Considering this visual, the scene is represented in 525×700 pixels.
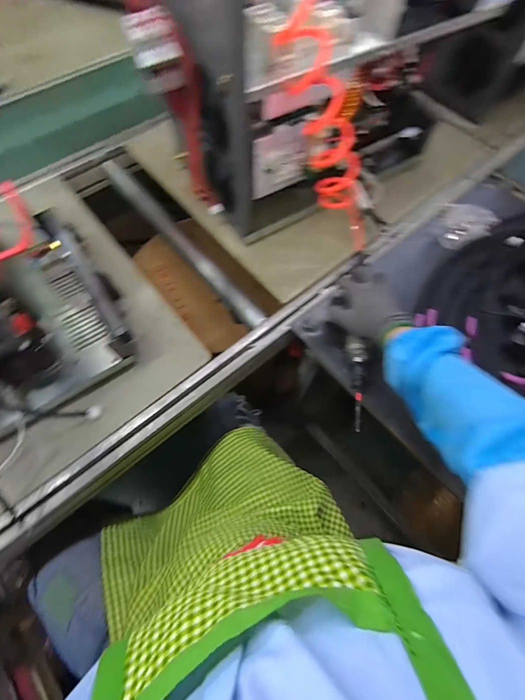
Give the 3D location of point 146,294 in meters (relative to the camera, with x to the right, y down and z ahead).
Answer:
(-0.220, -0.105, 0.603)

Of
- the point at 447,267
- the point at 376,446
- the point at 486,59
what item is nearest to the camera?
the point at 447,267

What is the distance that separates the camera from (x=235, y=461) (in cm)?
63.5

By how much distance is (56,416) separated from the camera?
1.688 feet

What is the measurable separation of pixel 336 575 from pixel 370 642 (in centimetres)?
5.1

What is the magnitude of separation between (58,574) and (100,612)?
0.310ft

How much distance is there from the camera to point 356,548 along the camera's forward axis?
0.897 feet

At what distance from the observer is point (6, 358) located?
1.575 ft

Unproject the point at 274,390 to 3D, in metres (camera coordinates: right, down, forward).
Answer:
(0.038, 0.125, 0.991)

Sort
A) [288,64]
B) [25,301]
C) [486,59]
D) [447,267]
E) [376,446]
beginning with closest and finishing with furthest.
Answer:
[288,64]
[25,301]
[447,267]
[486,59]
[376,446]

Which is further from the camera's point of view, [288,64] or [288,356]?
[288,356]

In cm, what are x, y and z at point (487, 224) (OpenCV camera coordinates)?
(45.8, -25.6, 65.0)

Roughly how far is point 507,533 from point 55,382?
2.046 ft

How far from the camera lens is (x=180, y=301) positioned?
827 mm

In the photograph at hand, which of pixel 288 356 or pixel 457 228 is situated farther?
pixel 288 356

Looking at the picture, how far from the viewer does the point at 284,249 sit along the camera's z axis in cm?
65.0

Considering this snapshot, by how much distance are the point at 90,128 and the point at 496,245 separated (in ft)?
3.711

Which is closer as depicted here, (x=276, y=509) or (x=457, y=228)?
(x=276, y=509)

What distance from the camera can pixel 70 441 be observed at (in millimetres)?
514

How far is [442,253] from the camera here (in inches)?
25.37

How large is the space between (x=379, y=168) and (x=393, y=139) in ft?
0.213

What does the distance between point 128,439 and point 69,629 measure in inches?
11.27

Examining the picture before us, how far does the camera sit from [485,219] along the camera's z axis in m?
0.659
